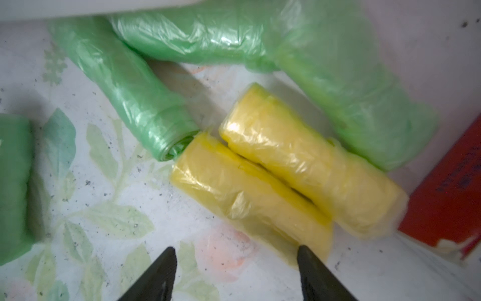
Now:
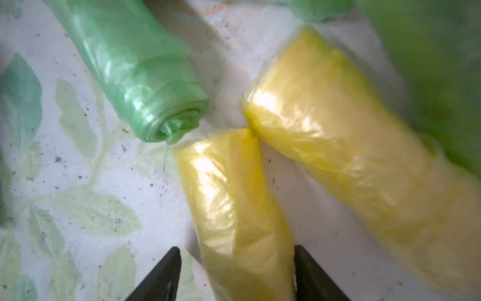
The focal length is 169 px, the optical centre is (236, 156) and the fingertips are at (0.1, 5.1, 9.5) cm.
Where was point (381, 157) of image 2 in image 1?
[304, 152]
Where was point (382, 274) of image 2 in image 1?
[335, 242]
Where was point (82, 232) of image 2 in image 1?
[107, 238]
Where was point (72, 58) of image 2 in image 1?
[99, 108]
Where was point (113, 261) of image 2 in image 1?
[132, 259]
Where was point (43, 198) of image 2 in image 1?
[76, 214]
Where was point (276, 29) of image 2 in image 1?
[241, 79]
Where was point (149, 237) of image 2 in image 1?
[160, 236]
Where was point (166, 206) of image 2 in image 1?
[172, 210]
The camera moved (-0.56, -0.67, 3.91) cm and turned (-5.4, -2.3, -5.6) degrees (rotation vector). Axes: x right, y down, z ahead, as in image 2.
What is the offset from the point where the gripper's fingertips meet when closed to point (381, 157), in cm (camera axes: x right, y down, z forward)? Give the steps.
Same point in image 1: (304, 152)
Lens distortion: small
With the camera's turn undone = (304, 152) rotated by (5.4, 2.3, 5.6) degrees = (313, 143)
Shift in x = 313 - 381 = -68 px
Pixels from centre = 313 - 236 = 77 px
Depth = (focal length * move right - pixels from centre * move ahead) / shift = (169 * (-0.56) - 77 * 3.91) / (-68) = (-94.64 - 301.07) / (-68) = -395.71 / (-68) = 5.8 cm
Right of the camera = (x - centre x) * depth / focal length = (381 - 236) * 5.8 / 169 = 5.0 cm
Down from the camera = (y - centre y) * depth / focal length = (157 - 156) * 5.8 / 169 = 0.0 cm
From the fingertips = (right, down, depth) - fingertips = (5.0, 0.0, 5.8) - (0.1, 5.1, 9.5) = (4.9, -5.1, -3.7) cm
Between the fingers? no
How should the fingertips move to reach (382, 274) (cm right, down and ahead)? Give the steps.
Same point in image 1: (335, 242)
Lens distortion: small
With the camera's turn undone = (335, 242) rotated by (5.4, 2.3, 5.6) degrees = (332, 234)
Shift in x = 332 - 382 = -50 px
Pixels from centre = 332 - 236 = 96 px
Depth = (focal length * move right - pixels from centre * move ahead) / shift = (169 * (-0.56) - 96 * 3.91) / (-50) = (-94.64 - 375.36) / (-50) = -470 / (-50) = 9.4 cm
Right of the camera: about 8.2 cm
Down from the camera: about 6.1 cm
From the fingertips = (right, down, depth) - fingertips = (8.2, 6.1, 9.4) - (0.1, 5.1, 9.5) = (8.1, 1.0, -0.1) cm
Between the fingers? no
